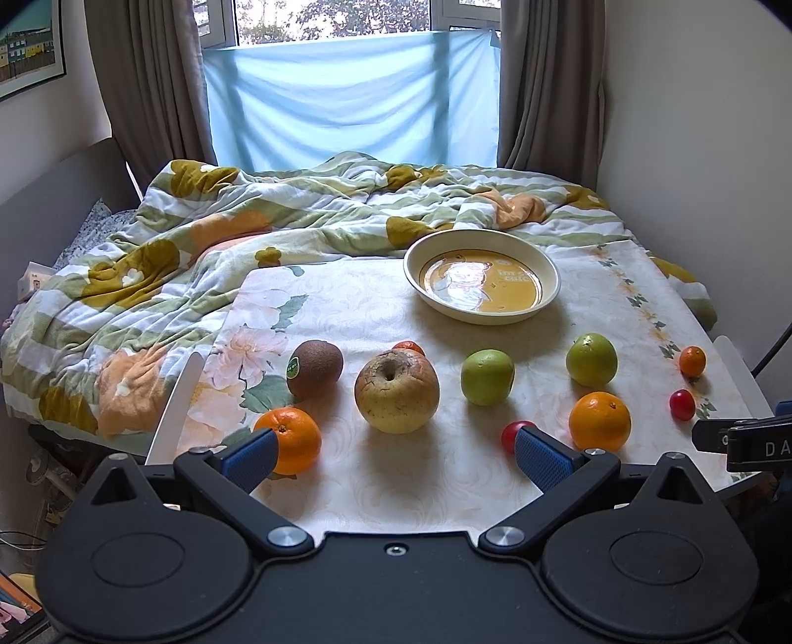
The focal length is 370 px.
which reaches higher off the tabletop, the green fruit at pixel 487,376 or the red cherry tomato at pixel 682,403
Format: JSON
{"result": "green fruit"}
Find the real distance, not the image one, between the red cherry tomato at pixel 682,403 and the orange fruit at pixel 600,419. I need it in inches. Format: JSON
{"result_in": 5.1}
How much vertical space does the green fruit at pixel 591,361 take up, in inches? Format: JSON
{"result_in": 1.8}
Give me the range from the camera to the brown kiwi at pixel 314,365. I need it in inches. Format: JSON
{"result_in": 12.8}
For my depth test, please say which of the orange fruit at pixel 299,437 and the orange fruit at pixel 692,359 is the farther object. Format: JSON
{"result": "orange fruit at pixel 692,359"}
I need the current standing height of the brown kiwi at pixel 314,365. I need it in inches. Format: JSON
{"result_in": 1.6}
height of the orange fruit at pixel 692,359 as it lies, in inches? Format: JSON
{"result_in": 1.1}
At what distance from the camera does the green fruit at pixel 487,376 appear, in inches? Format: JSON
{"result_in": 12.0}
